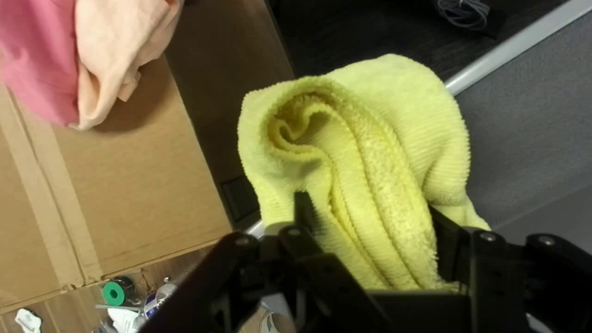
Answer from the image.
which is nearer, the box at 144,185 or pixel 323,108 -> Pixel 323,108
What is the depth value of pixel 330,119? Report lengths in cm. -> 14.2 cm
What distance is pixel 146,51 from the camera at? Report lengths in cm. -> 26.5 cm
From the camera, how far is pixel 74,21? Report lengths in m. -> 0.257 m
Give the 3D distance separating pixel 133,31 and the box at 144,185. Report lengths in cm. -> 13.2 cm
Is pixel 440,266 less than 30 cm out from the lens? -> Yep
